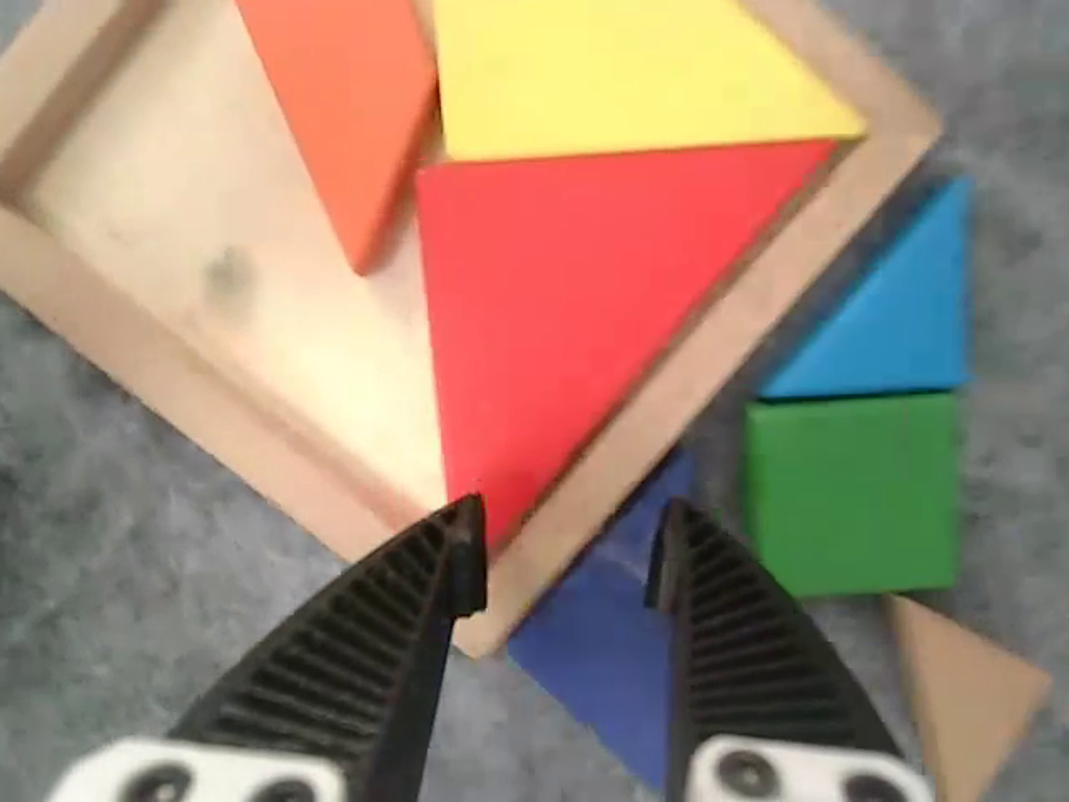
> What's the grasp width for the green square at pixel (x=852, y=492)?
36 millimeters
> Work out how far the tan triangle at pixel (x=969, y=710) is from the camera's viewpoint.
142 millimeters
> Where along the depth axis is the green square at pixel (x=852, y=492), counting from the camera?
135 millimeters
